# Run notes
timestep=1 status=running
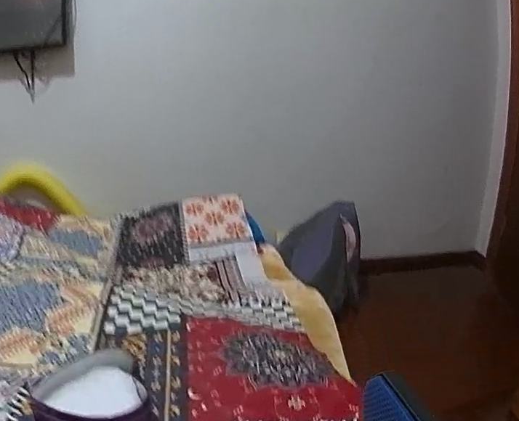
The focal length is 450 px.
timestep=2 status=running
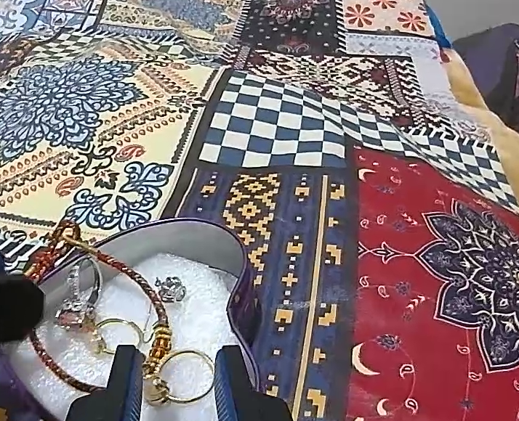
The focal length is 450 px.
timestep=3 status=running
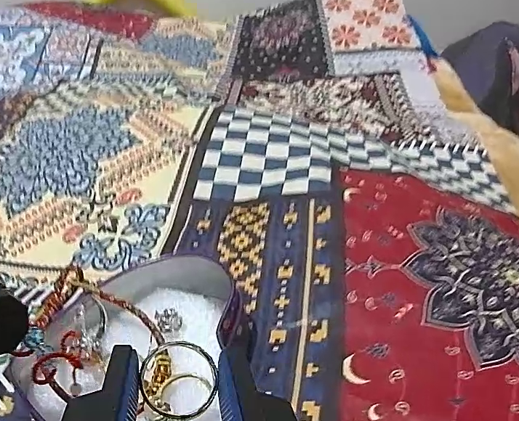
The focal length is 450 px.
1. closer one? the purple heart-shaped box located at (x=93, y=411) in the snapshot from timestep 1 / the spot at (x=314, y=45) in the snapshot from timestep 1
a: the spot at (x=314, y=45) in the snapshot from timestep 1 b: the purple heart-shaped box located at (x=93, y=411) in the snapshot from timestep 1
b: the purple heart-shaped box located at (x=93, y=411) in the snapshot from timestep 1
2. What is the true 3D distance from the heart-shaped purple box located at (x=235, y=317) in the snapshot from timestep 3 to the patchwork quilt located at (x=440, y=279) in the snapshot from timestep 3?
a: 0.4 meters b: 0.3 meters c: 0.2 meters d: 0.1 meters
d: 0.1 meters
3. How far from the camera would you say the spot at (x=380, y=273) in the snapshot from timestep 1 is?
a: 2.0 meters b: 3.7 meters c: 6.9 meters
a: 2.0 meters
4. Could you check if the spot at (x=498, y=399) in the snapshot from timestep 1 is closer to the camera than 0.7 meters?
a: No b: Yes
a: No
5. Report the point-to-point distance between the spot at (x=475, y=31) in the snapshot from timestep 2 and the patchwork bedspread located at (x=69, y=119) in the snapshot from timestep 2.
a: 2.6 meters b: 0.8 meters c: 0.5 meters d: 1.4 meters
d: 1.4 meters
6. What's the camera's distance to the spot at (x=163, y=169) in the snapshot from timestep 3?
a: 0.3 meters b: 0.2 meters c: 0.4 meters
a: 0.3 meters
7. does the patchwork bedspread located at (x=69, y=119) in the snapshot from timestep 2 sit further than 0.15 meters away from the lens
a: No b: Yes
b: Yes
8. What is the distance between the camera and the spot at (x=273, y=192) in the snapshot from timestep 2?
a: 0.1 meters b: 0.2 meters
b: 0.2 meters
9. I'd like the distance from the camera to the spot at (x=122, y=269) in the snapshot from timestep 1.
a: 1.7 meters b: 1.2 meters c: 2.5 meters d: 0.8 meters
d: 0.8 meters
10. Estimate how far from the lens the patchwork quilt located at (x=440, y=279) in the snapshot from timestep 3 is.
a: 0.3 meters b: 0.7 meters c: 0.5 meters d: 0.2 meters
d: 0.2 meters
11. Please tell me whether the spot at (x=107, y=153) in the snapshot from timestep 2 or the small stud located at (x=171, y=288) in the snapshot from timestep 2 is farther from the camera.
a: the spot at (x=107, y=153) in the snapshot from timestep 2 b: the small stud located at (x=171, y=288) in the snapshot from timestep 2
a: the spot at (x=107, y=153) in the snapshot from timestep 2
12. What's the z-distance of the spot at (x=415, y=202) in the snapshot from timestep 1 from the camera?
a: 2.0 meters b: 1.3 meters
a: 2.0 meters
